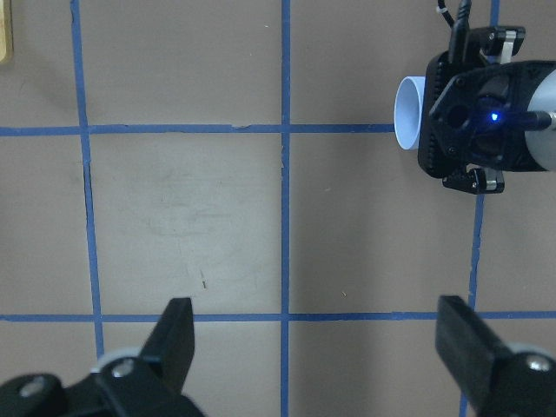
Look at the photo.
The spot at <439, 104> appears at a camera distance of 11 inches.
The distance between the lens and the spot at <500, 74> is 10 inches.
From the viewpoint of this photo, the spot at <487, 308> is 21 inches away.
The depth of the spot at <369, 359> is 21 inches.
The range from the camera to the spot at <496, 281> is 20 inches.
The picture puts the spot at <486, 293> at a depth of 20 inches.
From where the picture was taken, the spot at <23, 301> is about 20 inches away.
